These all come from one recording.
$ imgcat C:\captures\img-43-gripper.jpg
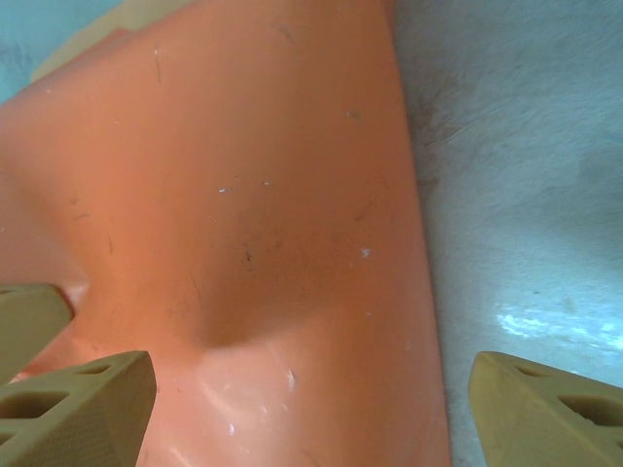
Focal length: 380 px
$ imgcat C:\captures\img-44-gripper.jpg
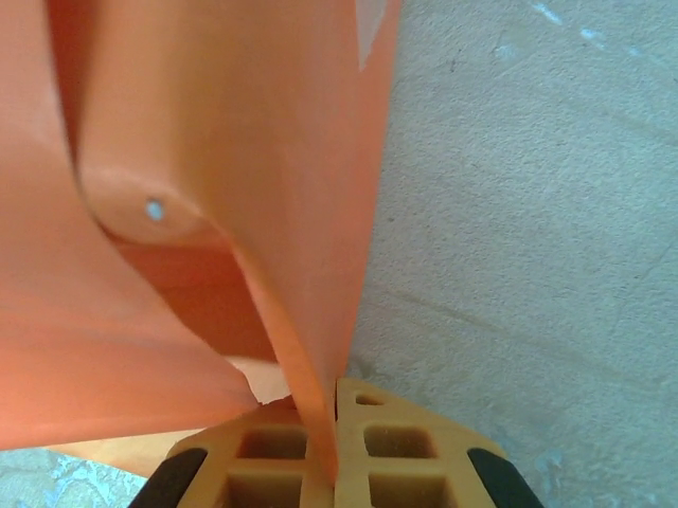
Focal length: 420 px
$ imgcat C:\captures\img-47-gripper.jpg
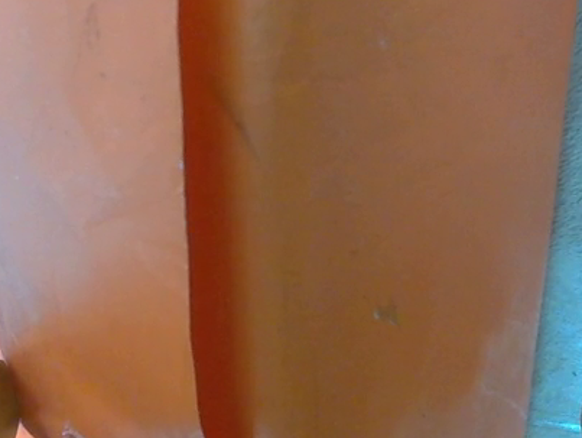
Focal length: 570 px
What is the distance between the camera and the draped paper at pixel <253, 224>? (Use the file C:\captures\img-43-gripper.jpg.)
About 10.5 cm
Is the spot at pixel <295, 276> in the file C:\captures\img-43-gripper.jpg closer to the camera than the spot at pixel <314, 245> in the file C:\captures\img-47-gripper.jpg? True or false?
False
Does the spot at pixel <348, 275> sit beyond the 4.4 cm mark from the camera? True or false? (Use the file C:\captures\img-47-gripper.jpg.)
True
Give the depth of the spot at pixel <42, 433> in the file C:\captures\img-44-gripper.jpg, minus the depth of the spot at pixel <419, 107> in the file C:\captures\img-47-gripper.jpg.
2.7 cm
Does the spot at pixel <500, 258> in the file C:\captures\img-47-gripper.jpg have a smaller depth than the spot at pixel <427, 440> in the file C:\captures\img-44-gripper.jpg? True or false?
False
